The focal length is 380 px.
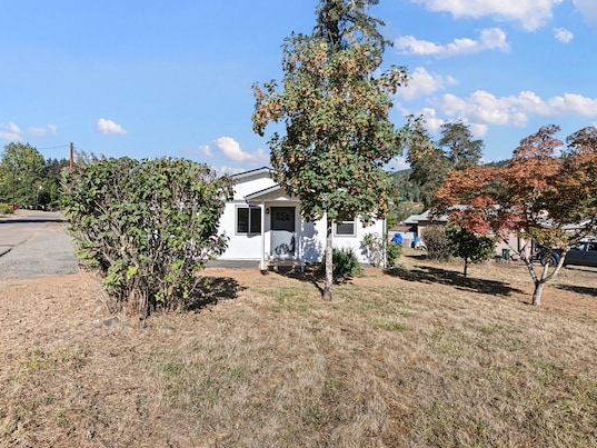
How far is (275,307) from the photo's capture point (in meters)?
7.51

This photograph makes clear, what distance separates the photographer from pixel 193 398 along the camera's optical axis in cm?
357

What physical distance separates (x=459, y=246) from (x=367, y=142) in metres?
6.54

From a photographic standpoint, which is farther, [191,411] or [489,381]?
[489,381]

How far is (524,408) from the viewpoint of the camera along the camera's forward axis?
12.3 feet

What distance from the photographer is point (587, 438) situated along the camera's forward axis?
3328 mm

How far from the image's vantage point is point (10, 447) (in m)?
2.69

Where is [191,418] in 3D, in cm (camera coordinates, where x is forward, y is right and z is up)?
(325, -93, -168)

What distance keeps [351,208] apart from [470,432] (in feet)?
17.1

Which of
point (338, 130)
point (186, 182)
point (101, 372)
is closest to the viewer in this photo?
point (101, 372)

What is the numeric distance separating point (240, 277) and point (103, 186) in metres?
6.37

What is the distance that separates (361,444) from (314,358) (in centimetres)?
173

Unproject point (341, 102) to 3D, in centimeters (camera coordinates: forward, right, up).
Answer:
(769, 87, 246)

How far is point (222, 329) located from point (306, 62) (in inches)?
233

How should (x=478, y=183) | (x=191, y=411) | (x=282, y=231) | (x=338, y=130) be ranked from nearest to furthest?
(x=191, y=411)
(x=338, y=130)
(x=478, y=183)
(x=282, y=231)

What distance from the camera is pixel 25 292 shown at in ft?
25.5

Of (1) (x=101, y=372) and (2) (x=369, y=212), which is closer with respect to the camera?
(1) (x=101, y=372)

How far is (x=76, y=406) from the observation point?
130 inches

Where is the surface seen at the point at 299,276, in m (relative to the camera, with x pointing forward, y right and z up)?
(12.13, 0.02, -1.66)

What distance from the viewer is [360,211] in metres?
8.18

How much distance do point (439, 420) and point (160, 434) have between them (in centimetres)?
239

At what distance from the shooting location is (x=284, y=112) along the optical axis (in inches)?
327

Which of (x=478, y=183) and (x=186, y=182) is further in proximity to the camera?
(x=478, y=183)
